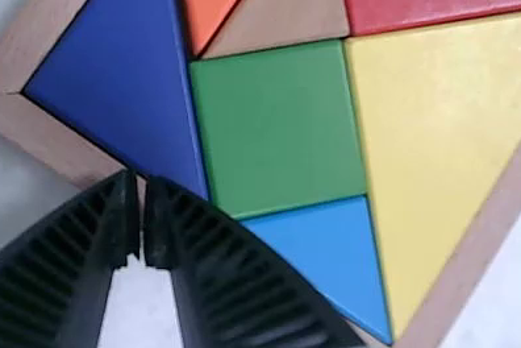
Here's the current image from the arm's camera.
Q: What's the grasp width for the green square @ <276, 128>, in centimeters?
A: 3.4 cm.
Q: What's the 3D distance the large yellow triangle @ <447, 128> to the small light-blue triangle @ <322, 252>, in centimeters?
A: 3.9 cm.
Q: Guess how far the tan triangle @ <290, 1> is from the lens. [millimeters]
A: 129 mm.
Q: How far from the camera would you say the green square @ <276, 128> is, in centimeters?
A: 12.9 cm.
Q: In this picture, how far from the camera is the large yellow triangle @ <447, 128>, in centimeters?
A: 13.2 cm.
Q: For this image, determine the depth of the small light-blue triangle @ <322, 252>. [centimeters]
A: 12.9 cm.
